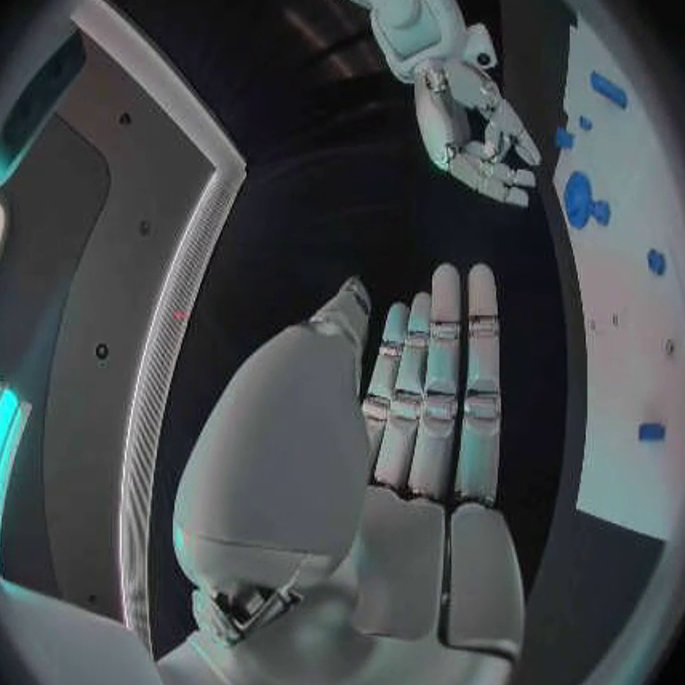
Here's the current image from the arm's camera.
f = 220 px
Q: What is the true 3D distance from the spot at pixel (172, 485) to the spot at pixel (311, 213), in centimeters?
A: 122.7 cm
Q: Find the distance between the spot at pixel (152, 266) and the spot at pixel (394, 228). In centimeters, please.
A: 125.8 cm
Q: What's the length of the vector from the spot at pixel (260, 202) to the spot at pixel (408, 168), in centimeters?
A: 82.4 cm
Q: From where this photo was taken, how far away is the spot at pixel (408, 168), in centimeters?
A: 77.1 cm
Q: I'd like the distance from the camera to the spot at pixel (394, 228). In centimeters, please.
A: 71.8 cm
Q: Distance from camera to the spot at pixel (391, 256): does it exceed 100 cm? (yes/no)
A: no
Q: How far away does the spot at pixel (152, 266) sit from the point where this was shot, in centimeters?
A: 90.7 cm
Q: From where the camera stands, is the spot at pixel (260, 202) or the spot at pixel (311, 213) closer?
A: the spot at pixel (311, 213)
